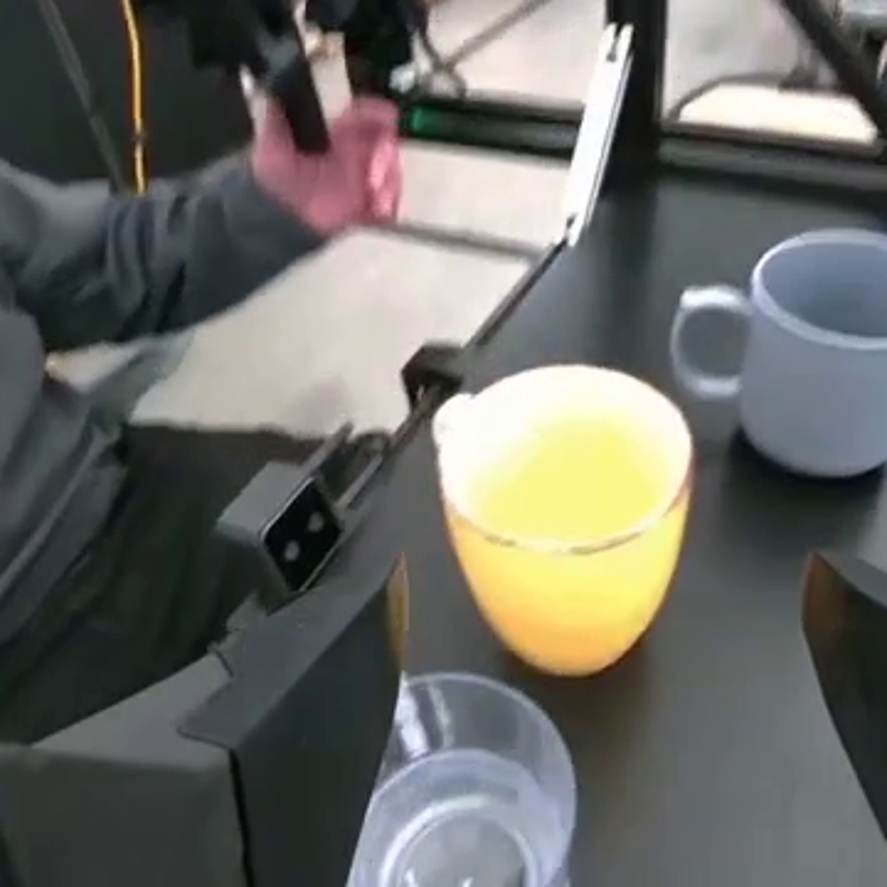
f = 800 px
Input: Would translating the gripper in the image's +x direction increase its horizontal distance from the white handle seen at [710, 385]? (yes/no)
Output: No
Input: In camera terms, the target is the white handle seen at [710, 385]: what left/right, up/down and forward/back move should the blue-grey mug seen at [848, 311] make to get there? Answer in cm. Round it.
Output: Left 6 cm; down 3 cm; forward 2 cm
